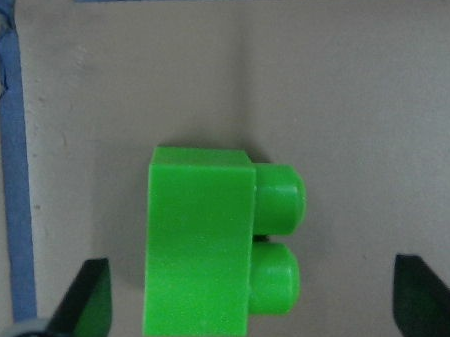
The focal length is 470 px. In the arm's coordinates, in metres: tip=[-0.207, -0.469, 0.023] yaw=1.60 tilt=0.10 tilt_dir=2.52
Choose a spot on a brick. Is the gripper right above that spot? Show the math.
Brick: at (202, 255)
Going straight down, the gripper lands at: (247, 262)
Offset right in the image ≈ -0.016 m
Offset up in the image ≈ 0.002 m
Image right, in the arm's axes = (cos(yaw), sin(yaw)) = (cos(1.60), sin(1.60)) = (-0.029, 1.000)
Image up, in the arm's axes = (-sin(yaw), cos(yaw)) = (-1.000, -0.029)
Move = offset right × image right + offset up × image up = -0.016 × (-0.029, 1.000) + 0.002 × (-1.000, -0.029) = (-0.002, -0.016) m
New position = tip + move = (-0.207, -0.469) + (-0.002, -0.016) = (-0.209, -0.485) m
Length of the move = √((-0.002)² + (-0.016)²) = 0.016 m
Lined up (within 0.02 m)? 0.016 < 0.02, so yes
